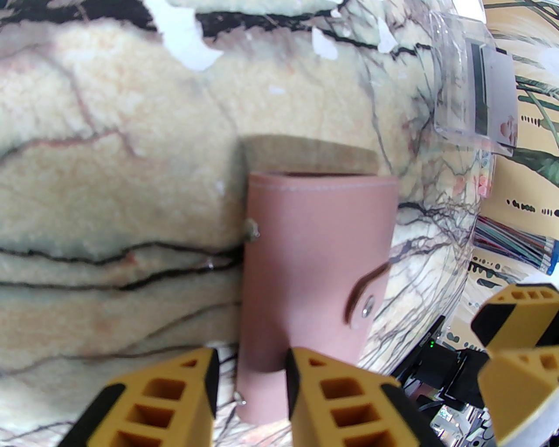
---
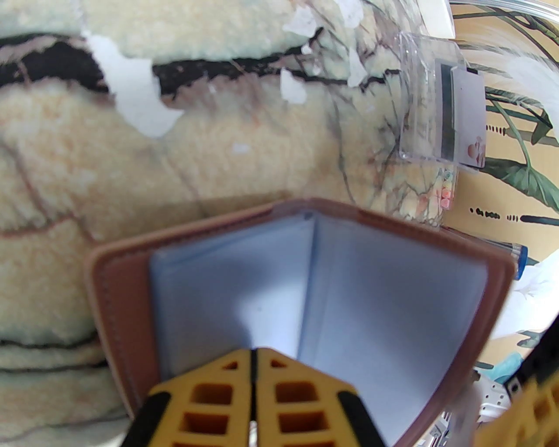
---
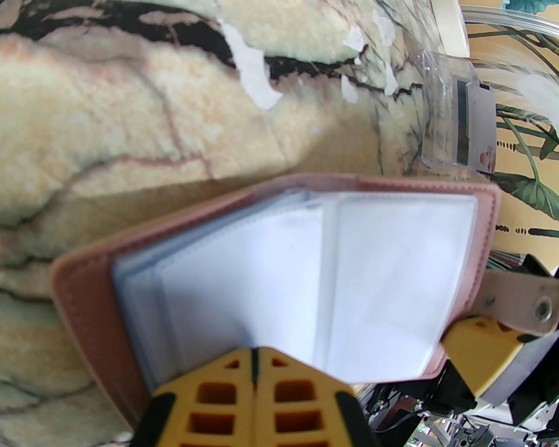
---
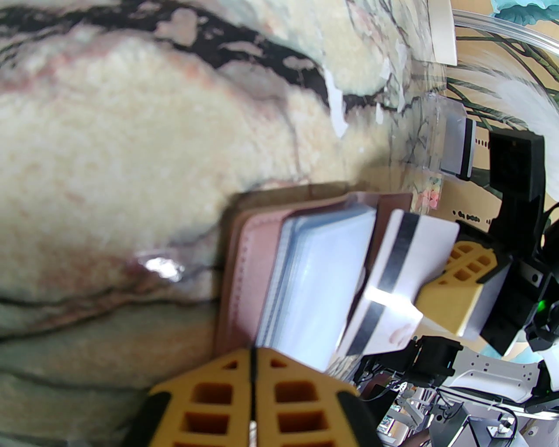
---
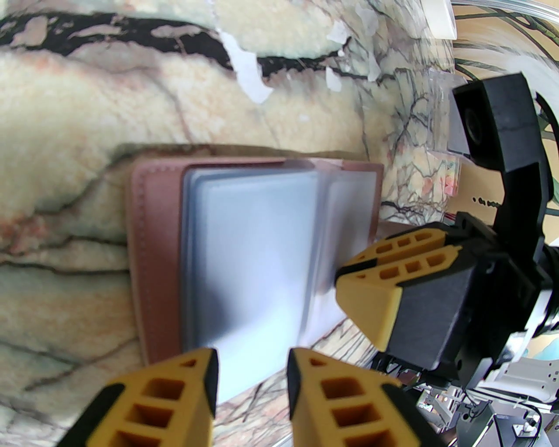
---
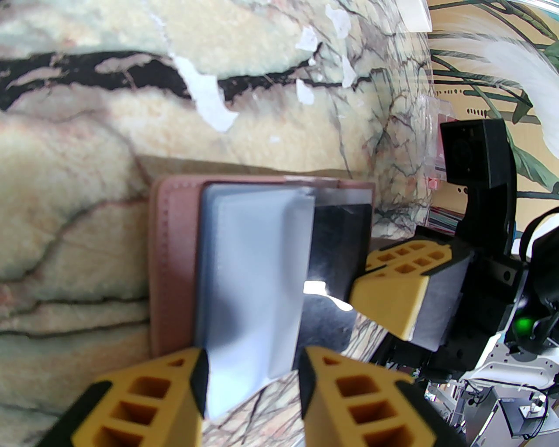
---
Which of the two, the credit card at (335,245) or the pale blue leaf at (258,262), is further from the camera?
credit card
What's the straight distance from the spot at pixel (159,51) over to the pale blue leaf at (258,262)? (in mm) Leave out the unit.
74
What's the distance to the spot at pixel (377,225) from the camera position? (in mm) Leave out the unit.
227
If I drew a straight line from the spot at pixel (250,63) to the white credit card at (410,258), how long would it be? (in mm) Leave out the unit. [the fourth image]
119
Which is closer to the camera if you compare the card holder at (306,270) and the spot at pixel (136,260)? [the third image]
spot at pixel (136,260)
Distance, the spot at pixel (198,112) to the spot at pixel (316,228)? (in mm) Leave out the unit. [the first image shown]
46
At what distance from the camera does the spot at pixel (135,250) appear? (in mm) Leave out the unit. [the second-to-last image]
73
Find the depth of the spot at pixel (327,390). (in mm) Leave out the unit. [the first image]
69
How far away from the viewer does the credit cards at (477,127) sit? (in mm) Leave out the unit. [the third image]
199
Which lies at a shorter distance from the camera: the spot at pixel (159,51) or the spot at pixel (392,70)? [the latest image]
spot at pixel (159,51)
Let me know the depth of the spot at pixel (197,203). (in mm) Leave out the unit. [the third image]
76
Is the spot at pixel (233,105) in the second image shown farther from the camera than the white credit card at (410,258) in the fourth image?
No
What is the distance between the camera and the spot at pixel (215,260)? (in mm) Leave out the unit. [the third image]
70
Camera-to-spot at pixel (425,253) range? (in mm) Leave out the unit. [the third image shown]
87
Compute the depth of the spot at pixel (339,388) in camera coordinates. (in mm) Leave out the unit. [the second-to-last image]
69
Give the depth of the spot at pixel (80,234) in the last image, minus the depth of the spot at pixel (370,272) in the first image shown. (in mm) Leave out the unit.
-47
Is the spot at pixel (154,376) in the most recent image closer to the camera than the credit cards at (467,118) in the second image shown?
Yes
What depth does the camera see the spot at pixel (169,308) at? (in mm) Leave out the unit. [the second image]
63
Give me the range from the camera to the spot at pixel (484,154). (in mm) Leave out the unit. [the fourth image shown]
520
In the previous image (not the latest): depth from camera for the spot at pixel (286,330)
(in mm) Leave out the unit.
125
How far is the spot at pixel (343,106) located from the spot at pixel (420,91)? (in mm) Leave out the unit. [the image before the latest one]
179
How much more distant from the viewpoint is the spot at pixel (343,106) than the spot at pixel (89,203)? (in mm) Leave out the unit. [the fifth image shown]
72
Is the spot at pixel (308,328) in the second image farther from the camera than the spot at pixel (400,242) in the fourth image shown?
No
